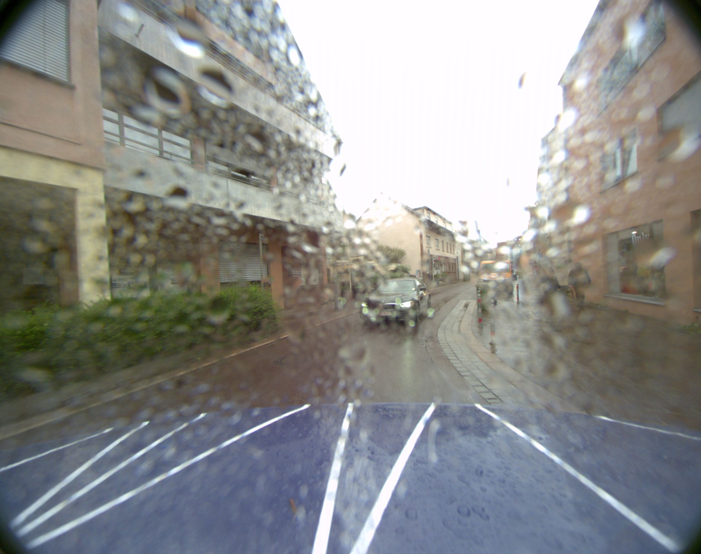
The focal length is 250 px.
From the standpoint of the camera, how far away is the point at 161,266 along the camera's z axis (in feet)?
24.0

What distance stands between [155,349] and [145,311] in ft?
2.27

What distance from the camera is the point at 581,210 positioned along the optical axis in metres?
10.5

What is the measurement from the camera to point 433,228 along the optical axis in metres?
29.4

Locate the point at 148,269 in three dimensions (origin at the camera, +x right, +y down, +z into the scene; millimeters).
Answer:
(-5850, -283, 7085)

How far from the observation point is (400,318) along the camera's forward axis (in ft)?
25.1

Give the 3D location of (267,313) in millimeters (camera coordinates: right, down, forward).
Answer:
(-2233, 891, 6519)

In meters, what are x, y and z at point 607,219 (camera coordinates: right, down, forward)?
(9.09, -2.16, 8.77)

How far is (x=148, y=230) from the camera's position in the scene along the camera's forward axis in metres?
7.21

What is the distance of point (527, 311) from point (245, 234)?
1158 centimetres

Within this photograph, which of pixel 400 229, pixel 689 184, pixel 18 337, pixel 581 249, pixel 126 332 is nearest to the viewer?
pixel 18 337

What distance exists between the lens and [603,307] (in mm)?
9044

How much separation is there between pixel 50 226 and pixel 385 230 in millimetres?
26065

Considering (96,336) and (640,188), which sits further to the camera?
(640,188)

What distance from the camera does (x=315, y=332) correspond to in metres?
7.86

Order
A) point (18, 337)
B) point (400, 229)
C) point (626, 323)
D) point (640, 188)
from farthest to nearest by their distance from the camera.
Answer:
point (400, 229)
point (626, 323)
point (640, 188)
point (18, 337)

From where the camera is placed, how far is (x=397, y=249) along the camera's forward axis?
1100 inches

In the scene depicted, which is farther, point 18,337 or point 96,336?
point 96,336

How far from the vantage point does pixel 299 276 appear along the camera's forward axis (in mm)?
12050

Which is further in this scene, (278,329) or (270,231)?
(270,231)

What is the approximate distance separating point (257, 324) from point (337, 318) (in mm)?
3835

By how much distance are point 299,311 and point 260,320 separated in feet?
16.9

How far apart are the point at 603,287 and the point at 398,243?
19773mm
